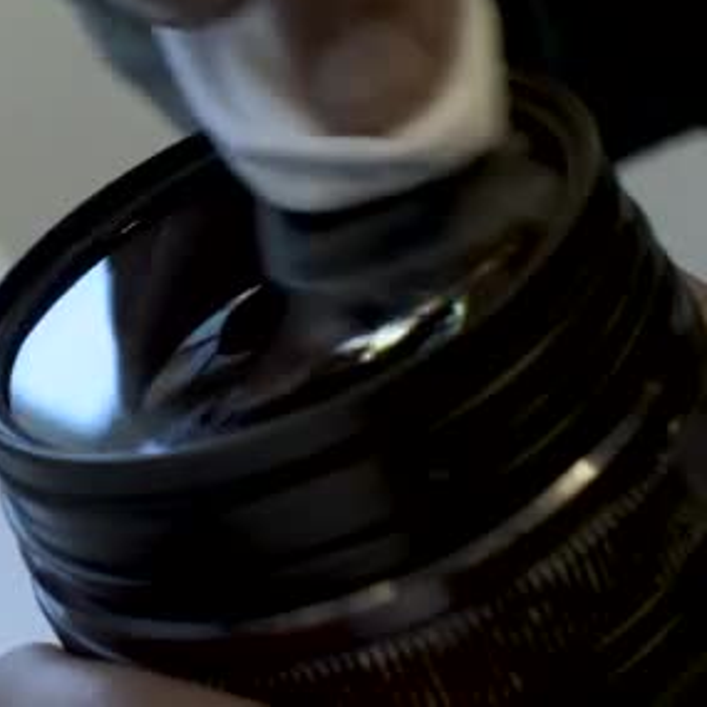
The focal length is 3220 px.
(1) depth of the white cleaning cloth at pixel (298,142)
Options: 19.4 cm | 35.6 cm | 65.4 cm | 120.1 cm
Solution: 35.6 cm
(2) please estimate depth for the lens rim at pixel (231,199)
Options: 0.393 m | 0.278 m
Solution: 0.393 m
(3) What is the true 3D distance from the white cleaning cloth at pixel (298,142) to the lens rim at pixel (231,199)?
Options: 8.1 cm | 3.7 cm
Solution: 3.7 cm
